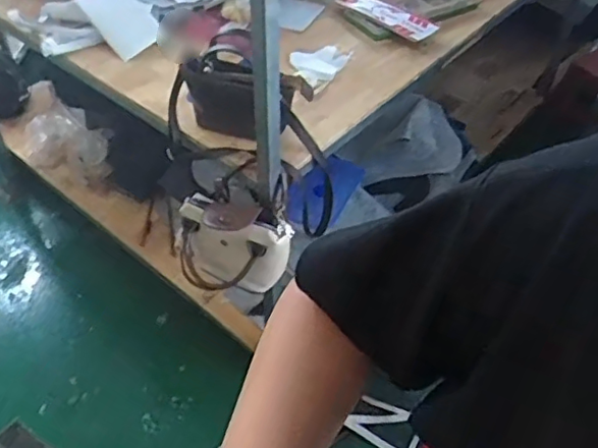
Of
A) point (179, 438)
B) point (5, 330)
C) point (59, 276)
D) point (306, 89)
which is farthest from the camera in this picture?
point (59, 276)

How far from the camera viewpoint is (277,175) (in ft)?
3.479

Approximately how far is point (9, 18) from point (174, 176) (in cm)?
58.5

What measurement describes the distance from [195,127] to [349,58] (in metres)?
0.392

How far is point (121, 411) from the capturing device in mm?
1529

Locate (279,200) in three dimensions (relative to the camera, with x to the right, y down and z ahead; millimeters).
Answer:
(-36, -44, 1086)

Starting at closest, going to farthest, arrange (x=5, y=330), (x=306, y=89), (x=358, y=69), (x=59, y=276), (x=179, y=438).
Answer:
1. (x=306, y=89)
2. (x=358, y=69)
3. (x=179, y=438)
4. (x=5, y=330)
5. (x=59, y=276)

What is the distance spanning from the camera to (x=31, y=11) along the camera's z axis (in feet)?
4.817

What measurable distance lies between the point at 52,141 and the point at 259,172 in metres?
1.199

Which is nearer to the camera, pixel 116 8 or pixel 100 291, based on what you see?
pixel 116 8

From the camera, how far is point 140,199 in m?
1.897

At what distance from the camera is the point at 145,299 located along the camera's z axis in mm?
1731

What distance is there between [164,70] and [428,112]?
0.803 metres

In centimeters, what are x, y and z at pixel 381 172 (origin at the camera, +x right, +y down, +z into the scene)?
(22.2, -14.3, 166.8)

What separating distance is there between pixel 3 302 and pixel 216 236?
98.4 centimetres

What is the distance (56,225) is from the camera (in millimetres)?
2069

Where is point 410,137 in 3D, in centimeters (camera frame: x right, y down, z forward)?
(29.8, -23.5, 165.7)

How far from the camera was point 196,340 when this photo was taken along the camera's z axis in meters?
1.631

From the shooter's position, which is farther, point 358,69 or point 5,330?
point 5,330

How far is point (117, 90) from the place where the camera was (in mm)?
1255

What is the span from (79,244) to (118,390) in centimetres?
68.4

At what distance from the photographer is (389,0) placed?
1.493 m
